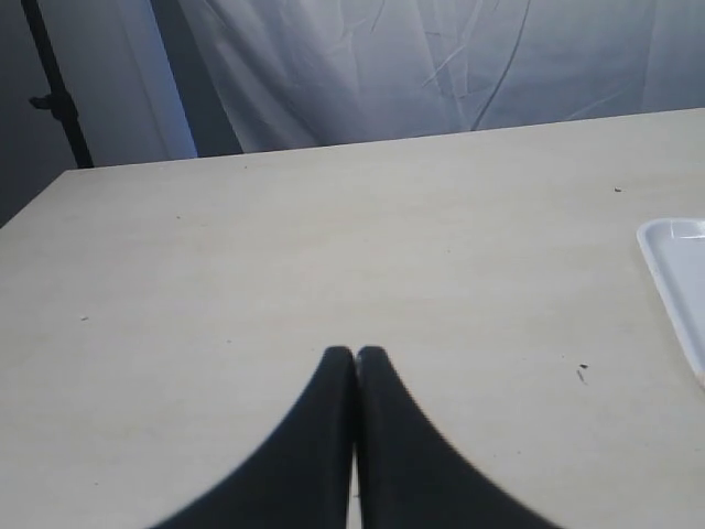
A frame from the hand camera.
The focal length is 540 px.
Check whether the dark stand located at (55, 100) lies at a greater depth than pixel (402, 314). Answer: Yes
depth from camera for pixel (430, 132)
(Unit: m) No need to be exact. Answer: Roughly 0.81 meters
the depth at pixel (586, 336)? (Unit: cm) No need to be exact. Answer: Roughly 35 centimeters
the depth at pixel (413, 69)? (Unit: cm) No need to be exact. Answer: Roughly 77 centimeters
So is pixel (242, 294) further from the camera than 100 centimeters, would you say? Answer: No
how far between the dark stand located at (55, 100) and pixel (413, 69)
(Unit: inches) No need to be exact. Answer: Roughly 19 inches
